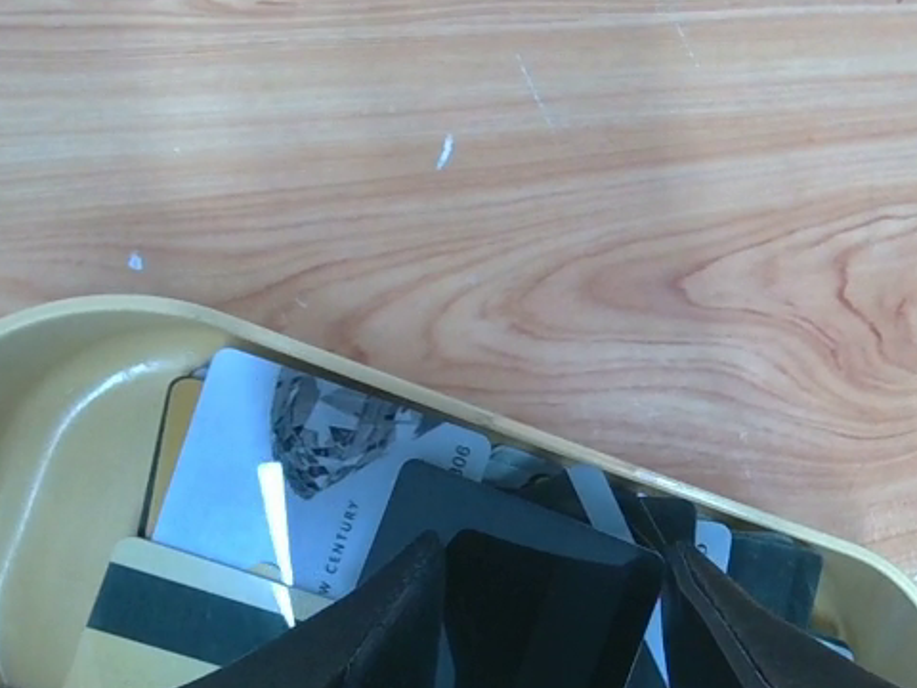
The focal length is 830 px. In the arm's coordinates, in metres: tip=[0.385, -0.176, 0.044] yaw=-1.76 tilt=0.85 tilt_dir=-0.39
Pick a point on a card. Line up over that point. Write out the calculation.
Card: at (297, 446)
Going straight down, the gripper lands at: (558, 552)
Gap right in the image ~ -0.046 m
Gap up in the image ~ 0.019 m
Image right, in the arm's axes = (cos(yaw), sin(yaw)) = (cos(-1.76), sin(-1.76)) = (-0.188, -0.982)
Image up, in the arm's axes = (-sin(yaw), cos(yaw)) = (0.982, -0.188)
Move = gap right * image right + gap up * image up = -0.046 * (-0.188, -0.982) + 0.019 * (0.982, -0.188) = (0.027, 0.042) m
Goal = tip + move = (0.385, -0.176) + (0.027, 0.042) = (0.412, -0.134) m
Length of the move = sqrt(0.027**2 + 0.042**2) = 0.050 m
Already lined up (within 0.02 m)? 0.050 >= 0.02, so no
